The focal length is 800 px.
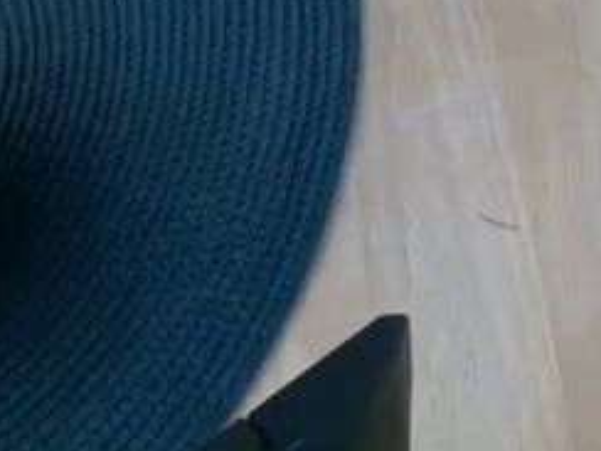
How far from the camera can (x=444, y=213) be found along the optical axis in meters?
0.214

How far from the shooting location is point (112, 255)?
250mm

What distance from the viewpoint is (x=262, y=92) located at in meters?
0.245

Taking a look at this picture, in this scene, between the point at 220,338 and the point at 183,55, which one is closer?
the point at 220,338

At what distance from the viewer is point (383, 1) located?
241 mm

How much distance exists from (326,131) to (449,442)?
9.4 centimetres

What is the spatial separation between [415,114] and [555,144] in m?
0.042

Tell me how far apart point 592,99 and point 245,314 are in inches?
4.41

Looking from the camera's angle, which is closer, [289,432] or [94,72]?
[289,432]

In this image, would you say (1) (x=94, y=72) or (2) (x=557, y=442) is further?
(1) (x=94, y=72)

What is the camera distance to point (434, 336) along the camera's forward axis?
20.5 cm

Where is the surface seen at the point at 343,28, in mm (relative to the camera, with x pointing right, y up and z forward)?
(14, 59, 242)

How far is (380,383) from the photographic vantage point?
0.276ft

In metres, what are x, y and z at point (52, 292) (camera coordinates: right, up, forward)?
(-0.070, -0.019, 0.254)

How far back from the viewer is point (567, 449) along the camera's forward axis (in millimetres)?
184

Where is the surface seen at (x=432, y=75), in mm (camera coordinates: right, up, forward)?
(38, 43, 227)

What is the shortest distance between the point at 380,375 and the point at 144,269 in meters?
0.167

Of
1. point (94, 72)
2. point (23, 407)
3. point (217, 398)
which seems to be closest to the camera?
point (217, 398)

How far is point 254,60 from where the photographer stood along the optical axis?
0.823 ft

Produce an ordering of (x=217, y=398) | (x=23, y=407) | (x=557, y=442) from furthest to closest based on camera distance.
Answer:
(x=23, y=407) → (x=217, y=398) → (x=557, y=442)

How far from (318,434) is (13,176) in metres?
0.221

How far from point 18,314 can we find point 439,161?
0.132 metres

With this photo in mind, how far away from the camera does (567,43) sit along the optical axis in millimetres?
213
